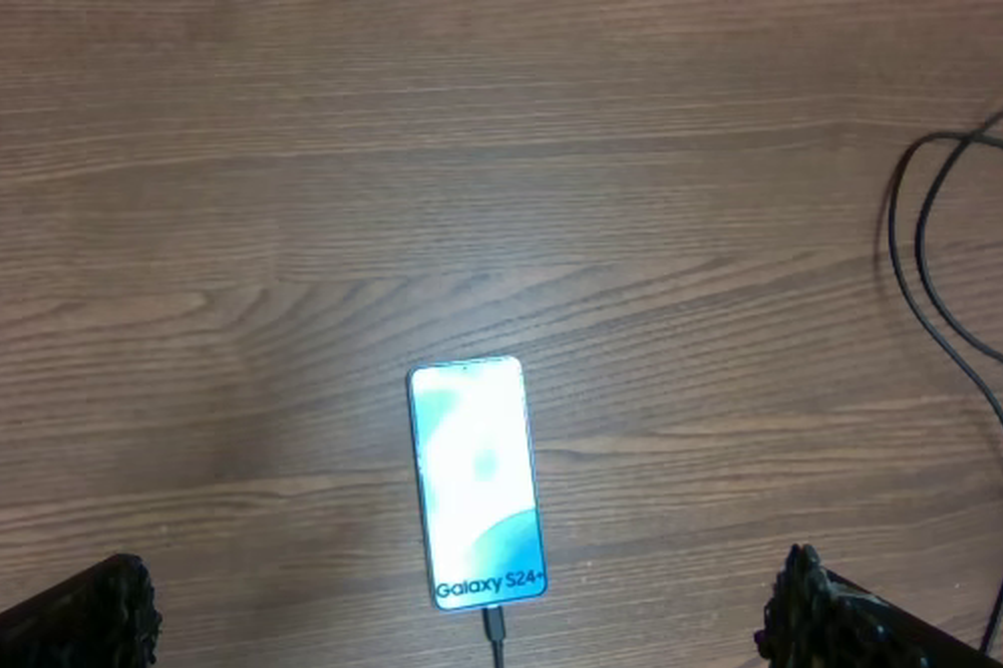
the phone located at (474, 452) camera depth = 0.428 m
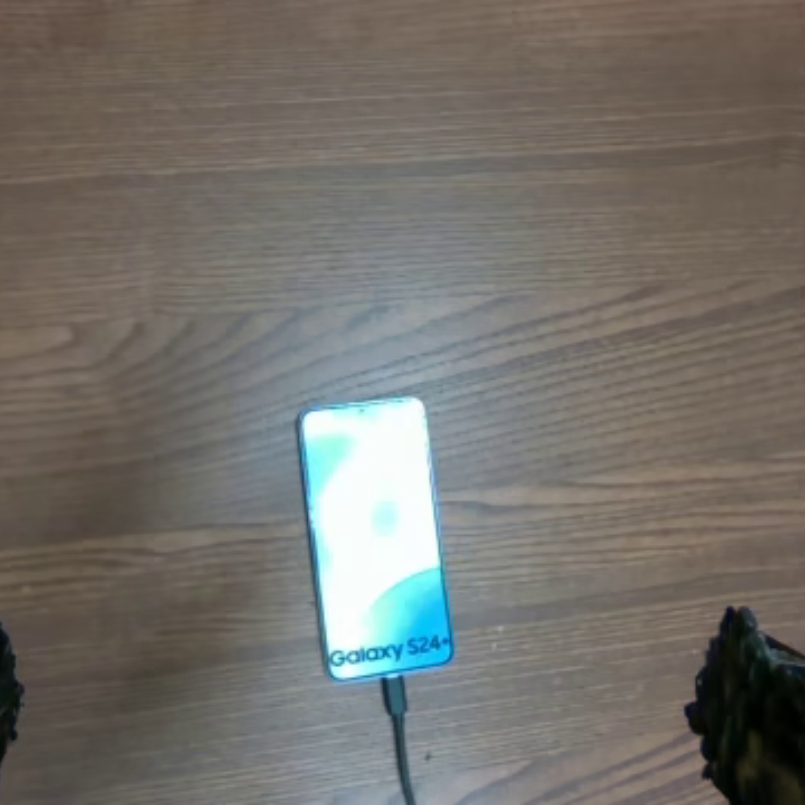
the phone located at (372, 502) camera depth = 0.428 m
